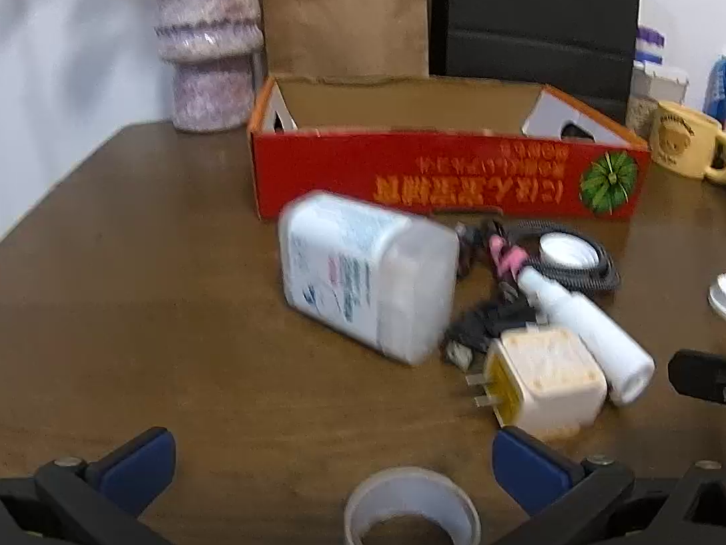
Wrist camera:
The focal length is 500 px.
In a mirrored copy of this image, which would be further right, the flower vase or the cream plug adapter?
A: the flower vase
B: the cream plug adapter
Answer: A
Suppose the lens faces north horizontally: is the cream plug adapter more to the east or west of the image centre?
A: east
B: west
Answer: A
Suppose the yellow mug is to be moved into the tape roll's column of the photo. Is the needed shift toward the left?
A: no
B: yes
Answer: B
If the tape roll tows the flower vase behind it, which way is the pair heading in the image, right or left?
A: left
B: right
Answer: B
Which is nearer to bumping into the bottom border of the picture: the tape roll or the cream plug adapter?
A: the cream plug adapter
B: the tape roll
Answer: B
If I want to set a napkin beside the white spray bottle at x=592, y=334 on the side away from the large white plastic bottle at x=365, y=277, which side of the white spray bottle at x=592, y=334 is that in the image, left or right?
A: left
B: right
Answer: B
